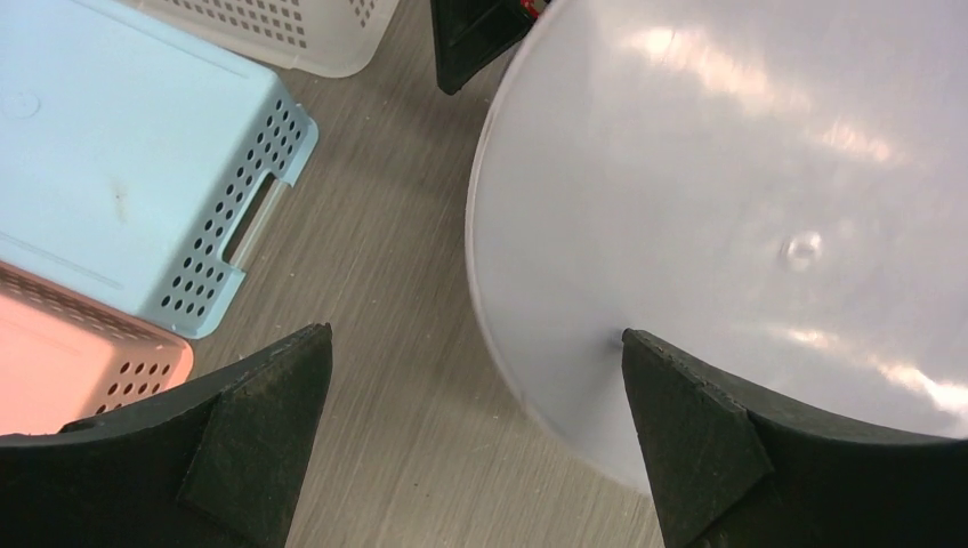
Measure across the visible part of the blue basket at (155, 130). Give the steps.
Actual size ≈ 18.8 cm
Edge pixels: (68, 286), (175, 30)
Apparent size = √((175 - 68)² + (286 - 30)²) = 277 px
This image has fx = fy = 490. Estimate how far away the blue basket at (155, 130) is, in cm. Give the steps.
Depth = focal length · actual size / apparent size = 490 · 18.8 / 277 = 33.3 cm
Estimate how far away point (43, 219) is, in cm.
31.2
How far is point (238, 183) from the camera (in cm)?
35.4
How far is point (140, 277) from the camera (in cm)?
31.2
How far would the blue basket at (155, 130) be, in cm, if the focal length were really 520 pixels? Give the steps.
Depth = focal length · actual size / apparent size = 520 · 18.8 / 277 = 35.3 cm
